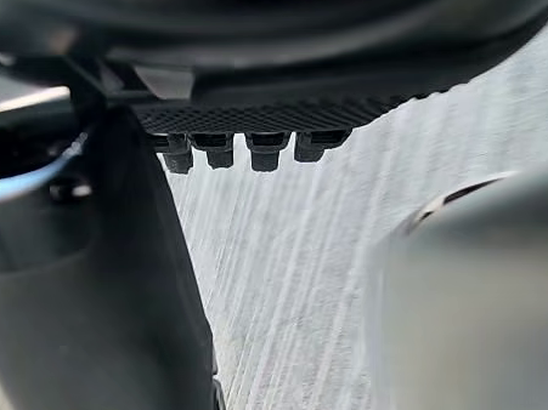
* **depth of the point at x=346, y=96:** 2.5 in
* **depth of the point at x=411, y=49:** 2.1 in
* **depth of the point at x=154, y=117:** 3.0 in
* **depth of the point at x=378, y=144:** 25.2 in
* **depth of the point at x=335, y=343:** 24.6 in
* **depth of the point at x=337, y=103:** 2.8 in
